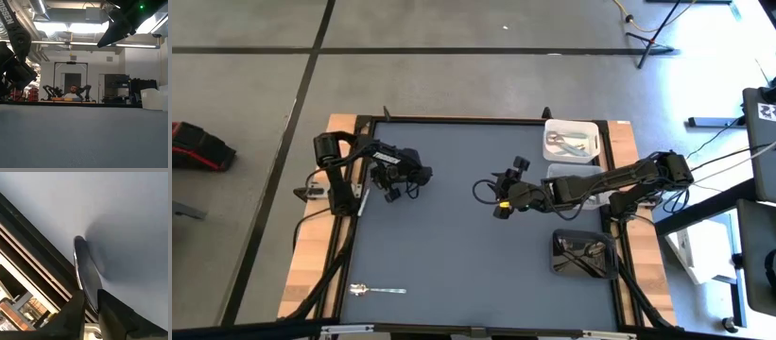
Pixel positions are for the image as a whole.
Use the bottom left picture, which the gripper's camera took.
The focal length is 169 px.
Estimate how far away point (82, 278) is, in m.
0.09
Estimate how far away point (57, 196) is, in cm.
9.5
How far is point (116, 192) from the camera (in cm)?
7.1
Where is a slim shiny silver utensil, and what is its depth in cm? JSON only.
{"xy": [81, 268], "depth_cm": 9.5}
